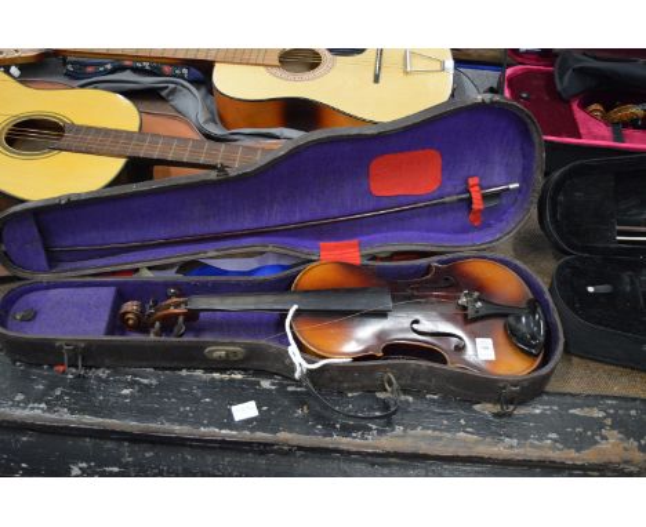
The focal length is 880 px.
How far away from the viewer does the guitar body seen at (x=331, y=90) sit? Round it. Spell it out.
one hundred fifty-seven centimetres
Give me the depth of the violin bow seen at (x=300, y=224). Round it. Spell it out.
one hundred thirty-three centimetres
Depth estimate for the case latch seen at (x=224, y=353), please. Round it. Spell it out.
one hundred twenty-three centimetres
